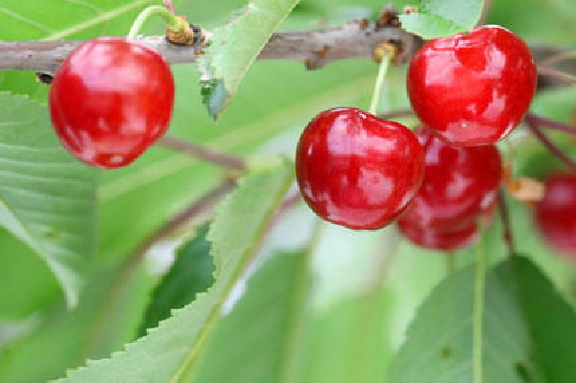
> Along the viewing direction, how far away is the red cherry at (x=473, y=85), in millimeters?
188mm
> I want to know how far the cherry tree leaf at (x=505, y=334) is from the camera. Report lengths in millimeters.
253mm
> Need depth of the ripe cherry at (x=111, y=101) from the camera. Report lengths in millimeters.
168mm
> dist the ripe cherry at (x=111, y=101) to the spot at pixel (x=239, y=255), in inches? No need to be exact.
2in
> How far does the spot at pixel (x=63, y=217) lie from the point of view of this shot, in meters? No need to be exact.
0.23m
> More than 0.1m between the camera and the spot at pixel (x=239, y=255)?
Yes
